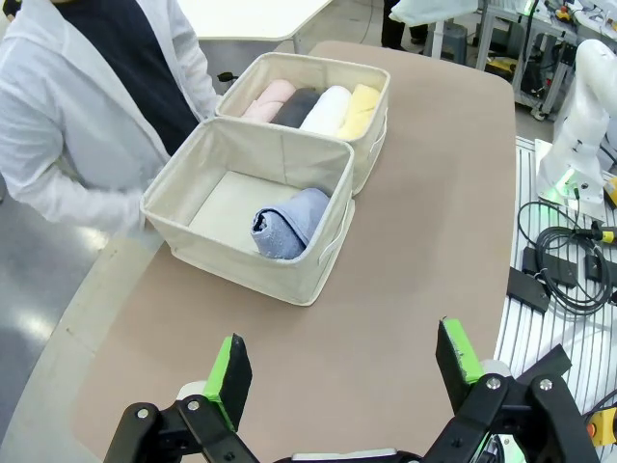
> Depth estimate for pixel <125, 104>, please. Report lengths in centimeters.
51.2 cm, roughly.
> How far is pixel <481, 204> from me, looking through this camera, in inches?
Somewhere near 23.5 in.
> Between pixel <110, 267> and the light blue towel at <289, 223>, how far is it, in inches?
I get 61.0 in.
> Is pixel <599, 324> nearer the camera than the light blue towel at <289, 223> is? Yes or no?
No
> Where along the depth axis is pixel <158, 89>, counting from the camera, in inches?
Somewhere near 23.8 in.
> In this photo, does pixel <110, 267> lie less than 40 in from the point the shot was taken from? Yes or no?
No
